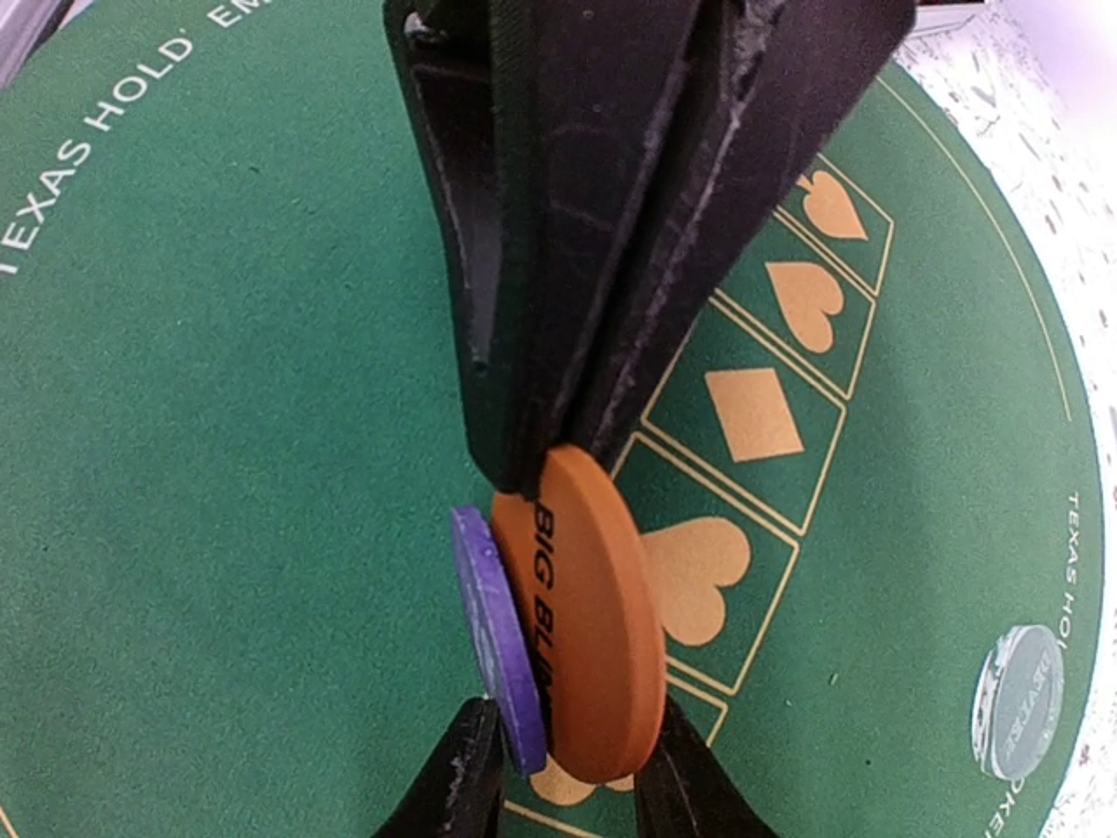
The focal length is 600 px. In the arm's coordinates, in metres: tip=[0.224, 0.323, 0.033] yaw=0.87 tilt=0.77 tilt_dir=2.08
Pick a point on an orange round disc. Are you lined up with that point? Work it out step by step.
Orange round disc: at (571, 549)
Where the gripper would land if lowered vertically: (568, 719)
Gap right in the picture ≈ -0.010 m
Gap up in the picture ≈ 0.029 m
Picture right, in the arm's axes = (cos(yaw), sin(yaw)) = (cos(0.87), sin(0.87)) = (0.645, 0.764)
Picture up, in the arm's axes = (-sin(yaw), cos(yaw)) = (-0.764, 0.645)
Move = gap right × picture right + gap up × picture up = -0.010 × (0.645, 0.764) + 0.029 × (-0.764, 0.645) = (-0.029, 0.011) m
Goal = tip + move = (0.224, 0.323) + (-0.029, 0.011) = (0.195, 0.334) m
Length of the move = √((-0.029)² + 0.011²) = 0.031 m
Lined up (within 0.02 m)? 0.031 ≥ 0.02, so no
